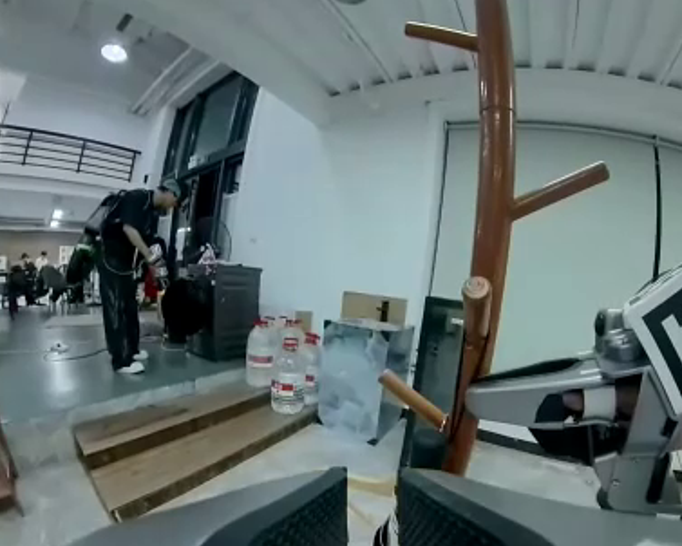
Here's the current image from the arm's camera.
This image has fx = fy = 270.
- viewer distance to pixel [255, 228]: 3.1 metres.
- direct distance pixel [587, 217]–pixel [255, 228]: 3.1 metres.
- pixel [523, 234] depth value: 1.8 metres.
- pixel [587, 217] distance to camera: 1.6 metres.
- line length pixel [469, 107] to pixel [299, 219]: 1.8 metres.
